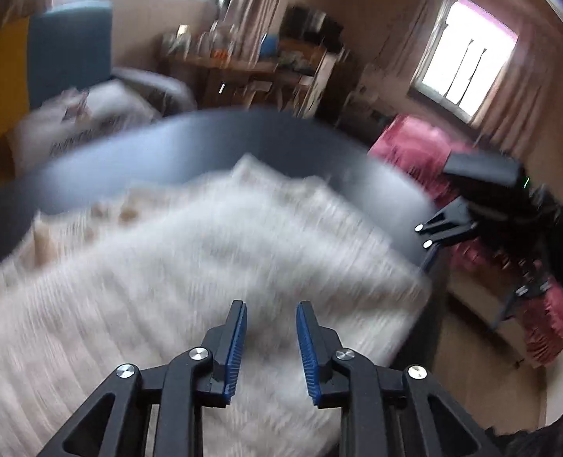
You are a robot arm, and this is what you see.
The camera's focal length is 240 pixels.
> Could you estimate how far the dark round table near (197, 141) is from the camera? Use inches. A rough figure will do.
Approximately 14 in.
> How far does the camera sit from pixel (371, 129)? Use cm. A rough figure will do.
It's 231 cm away.
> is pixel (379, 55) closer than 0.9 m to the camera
No
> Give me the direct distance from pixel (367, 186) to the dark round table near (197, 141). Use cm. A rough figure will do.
Just about 29 cm.
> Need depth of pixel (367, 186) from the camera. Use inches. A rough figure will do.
Roughly 16 in from the viewpoint.
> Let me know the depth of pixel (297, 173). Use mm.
Around 355 mm.
